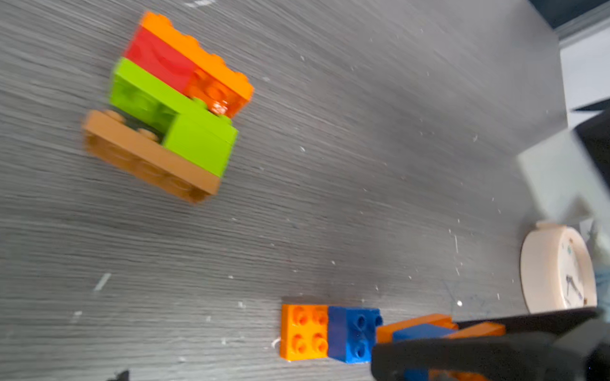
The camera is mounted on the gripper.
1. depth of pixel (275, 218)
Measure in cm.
22
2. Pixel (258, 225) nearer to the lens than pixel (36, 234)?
No
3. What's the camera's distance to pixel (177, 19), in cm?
20
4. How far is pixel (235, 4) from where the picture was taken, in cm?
24
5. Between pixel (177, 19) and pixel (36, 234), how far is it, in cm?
15
